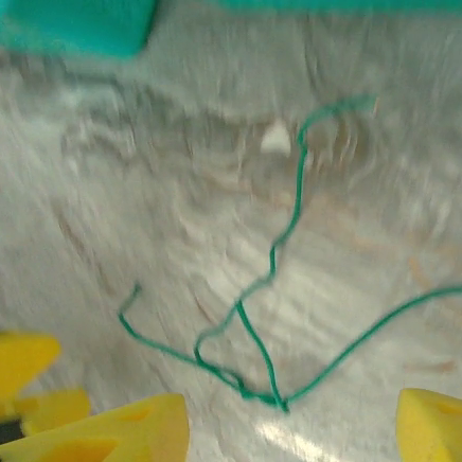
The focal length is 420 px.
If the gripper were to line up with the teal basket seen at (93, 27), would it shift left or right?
left

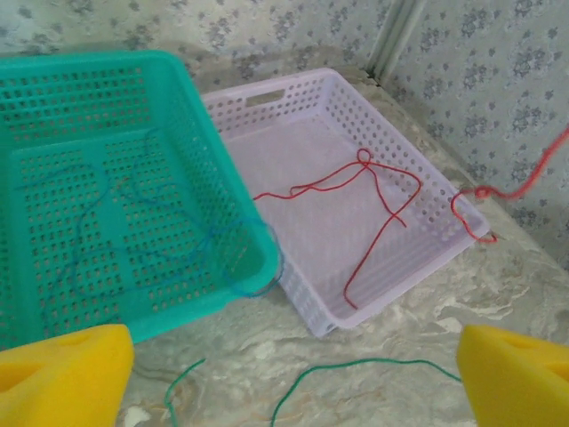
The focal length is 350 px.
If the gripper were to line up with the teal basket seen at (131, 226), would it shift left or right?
left

